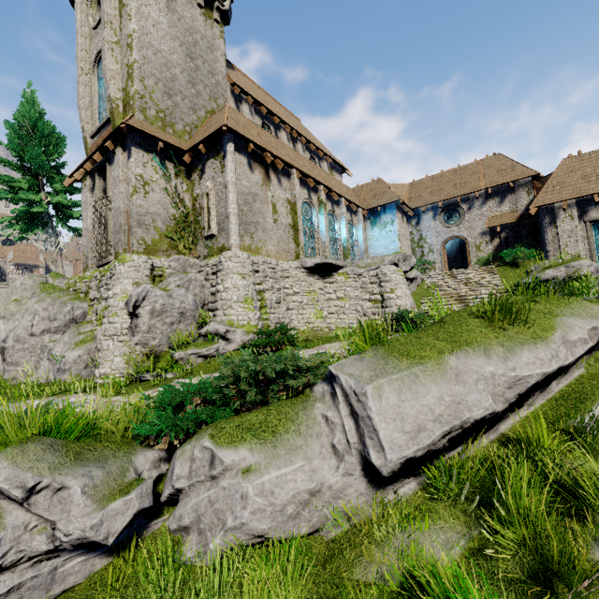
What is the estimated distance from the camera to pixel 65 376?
11312 mm

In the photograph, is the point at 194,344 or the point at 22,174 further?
the point at 22,174

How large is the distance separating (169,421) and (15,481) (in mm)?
1953

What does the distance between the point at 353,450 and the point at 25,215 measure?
24549 mm

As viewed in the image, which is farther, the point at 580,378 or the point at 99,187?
the point at 99,187

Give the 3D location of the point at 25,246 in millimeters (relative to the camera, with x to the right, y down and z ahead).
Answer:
(-62728, -12117, 68625)

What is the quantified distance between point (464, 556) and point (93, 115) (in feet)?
72.8

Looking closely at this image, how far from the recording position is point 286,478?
436cm

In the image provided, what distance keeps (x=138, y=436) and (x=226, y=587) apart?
8.25ft

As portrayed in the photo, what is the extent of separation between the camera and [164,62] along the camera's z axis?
1541 cm

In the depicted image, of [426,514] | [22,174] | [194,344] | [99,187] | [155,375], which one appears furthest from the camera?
[22,174]

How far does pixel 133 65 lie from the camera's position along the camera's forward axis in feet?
46.3

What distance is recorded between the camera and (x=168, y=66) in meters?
15.6

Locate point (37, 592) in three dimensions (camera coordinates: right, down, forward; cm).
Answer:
(-316, 354, 362)

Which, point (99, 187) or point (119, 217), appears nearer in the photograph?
point (119, 217)

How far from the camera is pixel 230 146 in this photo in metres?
14.2

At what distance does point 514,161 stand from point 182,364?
27091 mm

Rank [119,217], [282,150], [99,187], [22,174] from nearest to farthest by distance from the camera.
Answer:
[119,217] → [99,187] → [282,150] → [22,174]

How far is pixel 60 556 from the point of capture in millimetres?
3797

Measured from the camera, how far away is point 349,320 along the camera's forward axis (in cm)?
1616

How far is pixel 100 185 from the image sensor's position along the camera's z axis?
1570 cm

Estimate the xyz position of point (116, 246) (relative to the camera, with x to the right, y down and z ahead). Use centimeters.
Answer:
(-842, -243, 1378)

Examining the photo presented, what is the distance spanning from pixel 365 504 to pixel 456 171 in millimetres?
28289
